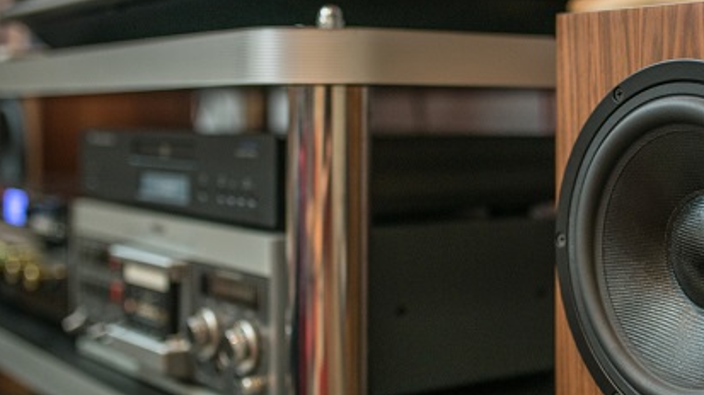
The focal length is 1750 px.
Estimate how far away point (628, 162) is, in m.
1.047
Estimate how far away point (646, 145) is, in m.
1.037
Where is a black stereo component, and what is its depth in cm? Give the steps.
Pixel: (261, 174)
Edge pixels: (80, 167), (554, 177)
Apparent size = √((554 - 80)² + (177 - 167)²) = 474 px
Real size ≈ 36.0 cm
Distance from the camera = focal length · real size / apparent size = 1750 · 36.0 / 474 = 132.9 cm
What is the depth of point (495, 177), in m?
1.359
